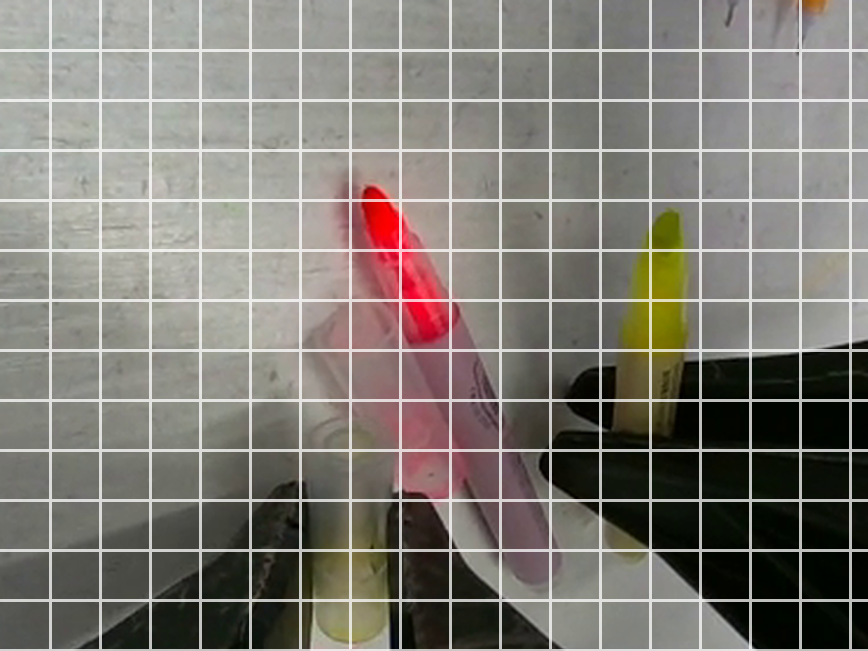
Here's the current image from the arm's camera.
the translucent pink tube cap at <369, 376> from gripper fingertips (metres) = 0.02
